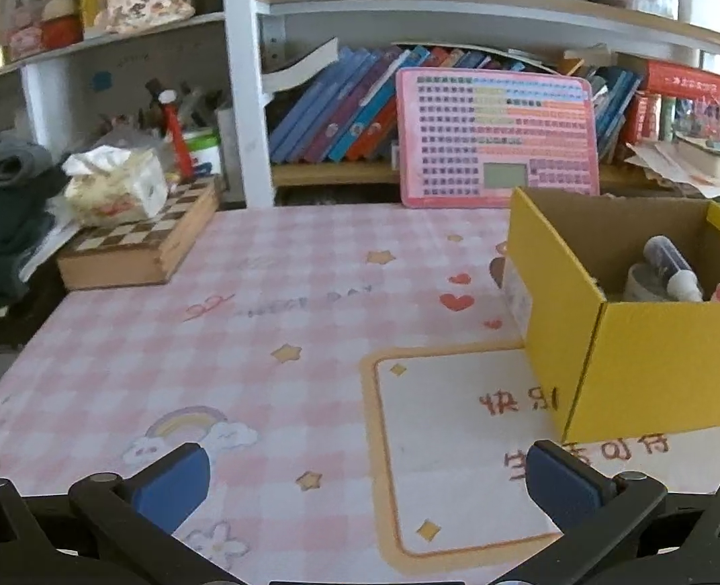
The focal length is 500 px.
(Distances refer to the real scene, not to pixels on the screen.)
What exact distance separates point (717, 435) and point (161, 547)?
40.6cm

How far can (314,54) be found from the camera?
2.258 feet

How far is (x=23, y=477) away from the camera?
0.996ft

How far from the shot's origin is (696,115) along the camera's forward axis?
0.743m

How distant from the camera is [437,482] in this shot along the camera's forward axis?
0.306 m

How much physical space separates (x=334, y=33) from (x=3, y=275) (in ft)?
2.321

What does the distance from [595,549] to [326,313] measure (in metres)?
0.430

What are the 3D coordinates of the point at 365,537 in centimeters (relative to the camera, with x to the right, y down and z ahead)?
(0.3, 14.4, 27.2)

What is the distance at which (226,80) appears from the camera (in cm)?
91.2

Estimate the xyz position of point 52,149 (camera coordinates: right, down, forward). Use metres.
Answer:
(-0.580, -0.279, 0.796)

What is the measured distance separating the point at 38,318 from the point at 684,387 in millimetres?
645

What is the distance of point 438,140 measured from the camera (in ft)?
2.358

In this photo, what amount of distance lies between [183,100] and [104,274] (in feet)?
1.367

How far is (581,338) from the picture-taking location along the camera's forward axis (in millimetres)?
296

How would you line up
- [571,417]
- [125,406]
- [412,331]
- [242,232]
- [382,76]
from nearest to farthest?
[571,417] → [125,406] → [412,331] → [242,232] → [382,76]

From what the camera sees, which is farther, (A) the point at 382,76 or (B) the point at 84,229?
(A) the point at 382,76

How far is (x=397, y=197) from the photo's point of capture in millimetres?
780

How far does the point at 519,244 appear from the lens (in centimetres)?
44.0

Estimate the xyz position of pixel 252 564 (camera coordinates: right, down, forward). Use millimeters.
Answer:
(-63, 156, 256)

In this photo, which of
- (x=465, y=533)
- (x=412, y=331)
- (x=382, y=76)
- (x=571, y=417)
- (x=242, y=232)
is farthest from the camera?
(x=382, y=76)

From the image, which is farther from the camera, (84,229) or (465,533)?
(84,229)

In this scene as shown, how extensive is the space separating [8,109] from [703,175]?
138.8 centimetres

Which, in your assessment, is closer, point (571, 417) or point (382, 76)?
point (571, 417)
